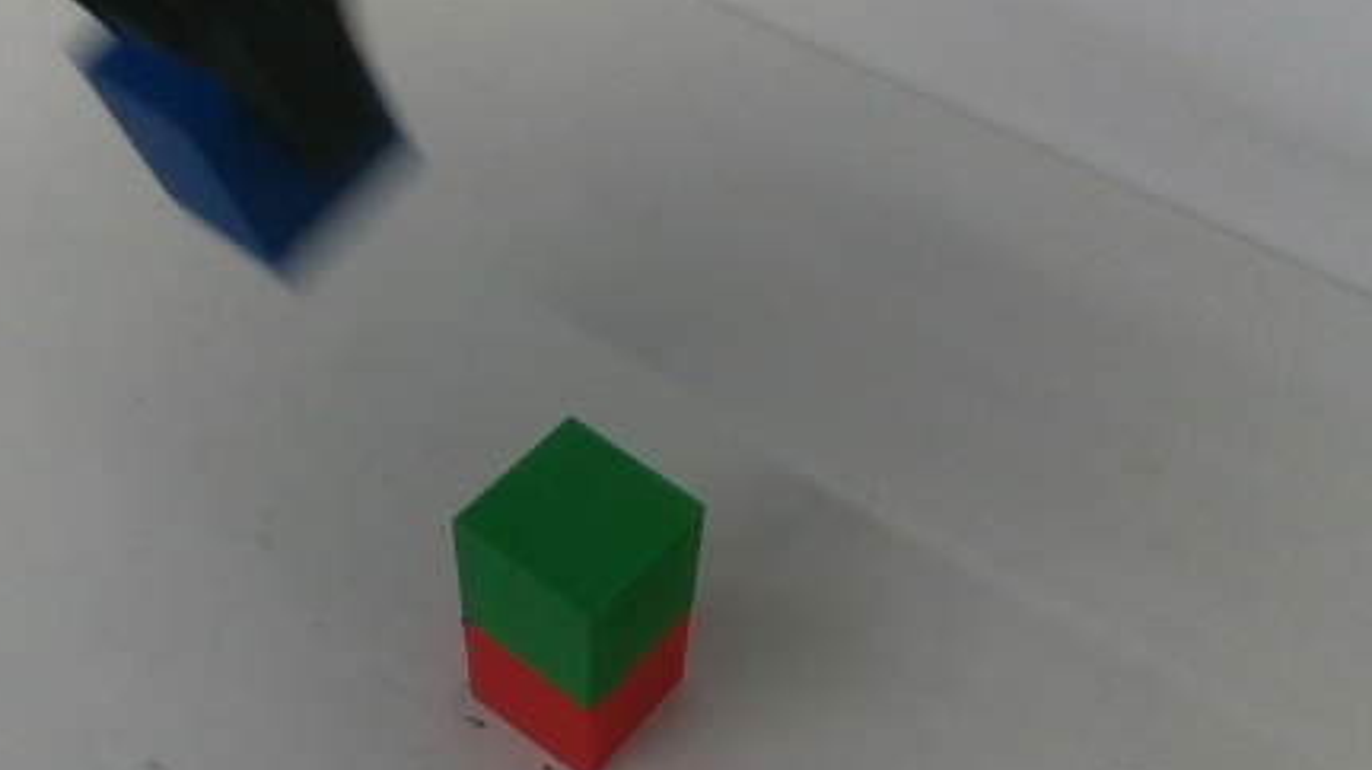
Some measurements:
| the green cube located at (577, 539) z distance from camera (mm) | 387 |
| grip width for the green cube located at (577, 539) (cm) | 7 |
